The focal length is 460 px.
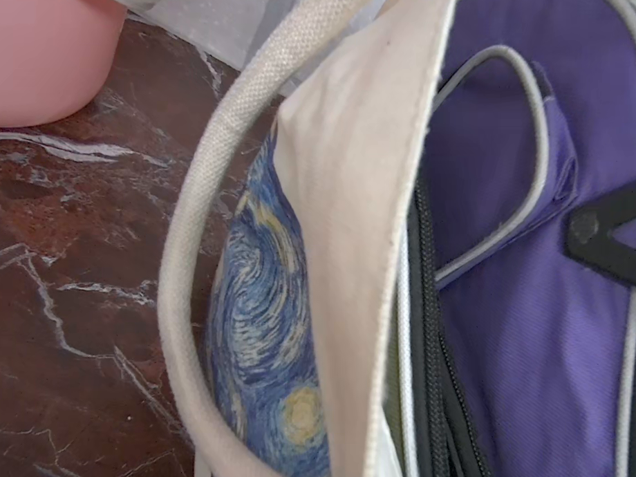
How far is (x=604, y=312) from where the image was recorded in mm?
155

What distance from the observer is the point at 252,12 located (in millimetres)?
511

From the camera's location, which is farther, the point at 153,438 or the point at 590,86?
the point at 153,438

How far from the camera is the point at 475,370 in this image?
0.581ft

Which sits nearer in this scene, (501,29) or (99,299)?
(501,29)

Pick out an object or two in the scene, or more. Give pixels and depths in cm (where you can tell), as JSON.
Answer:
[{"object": "white webbing handle", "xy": [177, 321]}, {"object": "purple fabric paddle case", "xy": [529, 359], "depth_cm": 16.4}]

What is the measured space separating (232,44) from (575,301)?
1.517ft

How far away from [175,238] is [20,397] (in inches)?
5.71

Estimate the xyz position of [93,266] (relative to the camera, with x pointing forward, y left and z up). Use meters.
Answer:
(0.305, 0.143, -0.019)

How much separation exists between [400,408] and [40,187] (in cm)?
28.8

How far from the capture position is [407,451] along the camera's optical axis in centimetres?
12.8

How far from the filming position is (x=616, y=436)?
142mm

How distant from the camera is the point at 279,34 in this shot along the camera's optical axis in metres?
0.148

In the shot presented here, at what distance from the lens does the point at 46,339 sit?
0.872ft

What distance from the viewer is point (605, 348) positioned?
0.496ft

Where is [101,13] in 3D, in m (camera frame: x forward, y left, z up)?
(0.297, 0.125, 0.120)

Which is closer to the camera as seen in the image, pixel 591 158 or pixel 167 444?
pixel 591 158

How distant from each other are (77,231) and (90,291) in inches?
1.70
